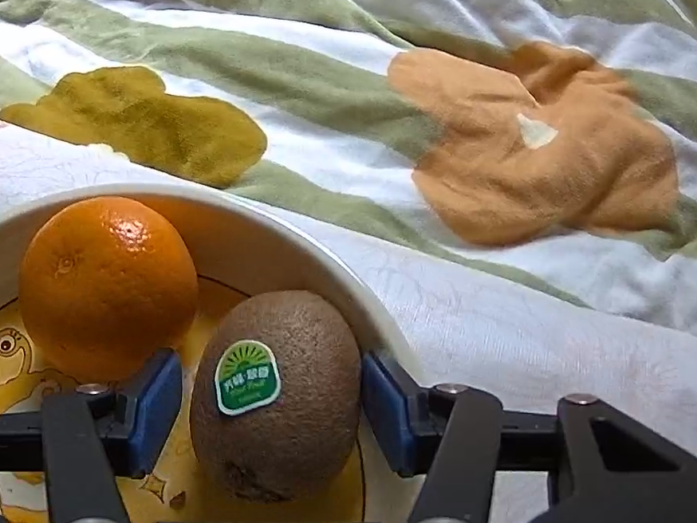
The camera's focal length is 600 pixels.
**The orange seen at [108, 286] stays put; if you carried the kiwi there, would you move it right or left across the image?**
left

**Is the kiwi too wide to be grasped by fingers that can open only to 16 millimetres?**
yes

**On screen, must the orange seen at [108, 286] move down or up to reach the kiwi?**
down

